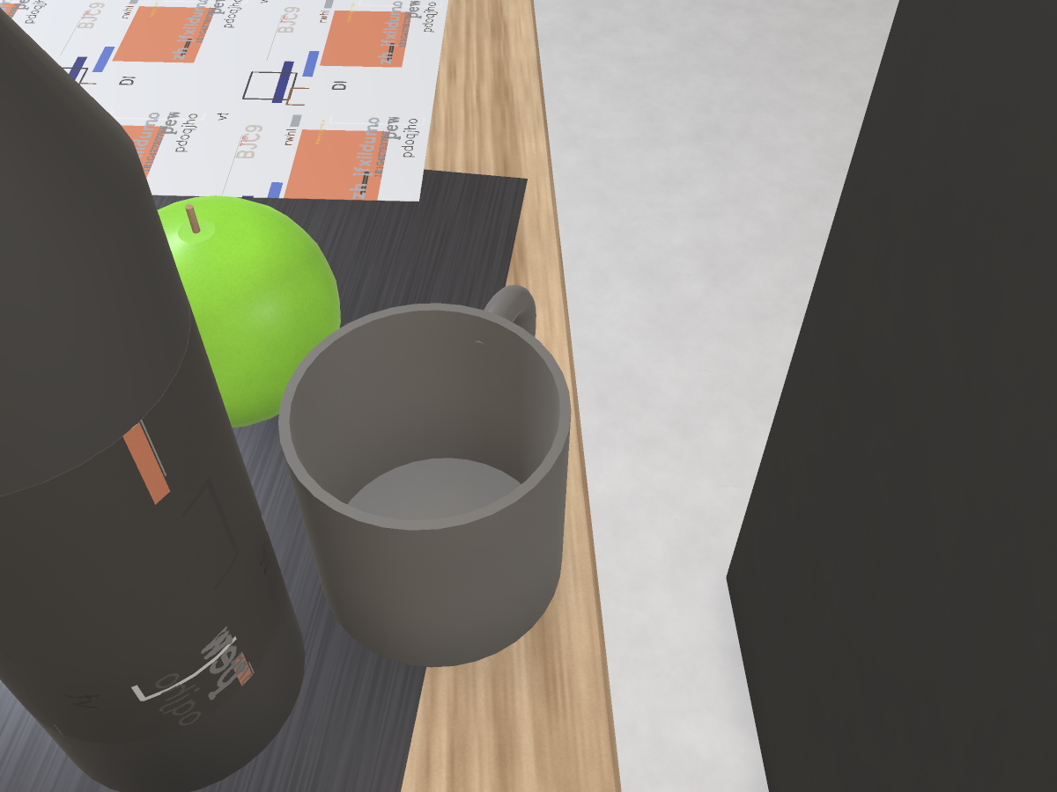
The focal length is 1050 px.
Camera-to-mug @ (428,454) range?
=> roughly 37.2 cm
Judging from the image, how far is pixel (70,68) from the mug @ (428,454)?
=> roughly 31.8 cm
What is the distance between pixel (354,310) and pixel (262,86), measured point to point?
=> roughly 16.8 cm
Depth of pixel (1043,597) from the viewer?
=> roughly 55.0 cm
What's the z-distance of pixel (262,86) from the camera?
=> roughly 52.6 cm
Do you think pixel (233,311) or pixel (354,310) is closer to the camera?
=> pixel (233,311)
